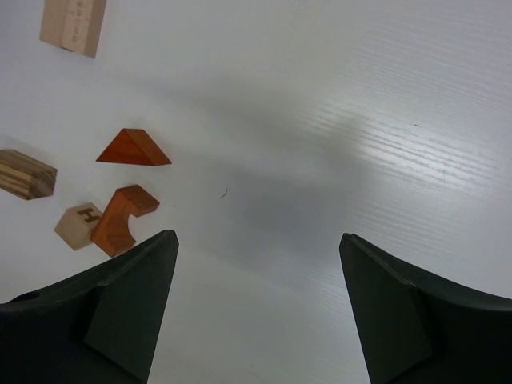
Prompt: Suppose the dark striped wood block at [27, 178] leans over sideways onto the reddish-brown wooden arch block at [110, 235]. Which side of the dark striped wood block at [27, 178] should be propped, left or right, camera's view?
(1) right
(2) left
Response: (1) right

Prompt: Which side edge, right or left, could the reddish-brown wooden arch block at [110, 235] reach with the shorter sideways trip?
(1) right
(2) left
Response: (2) left

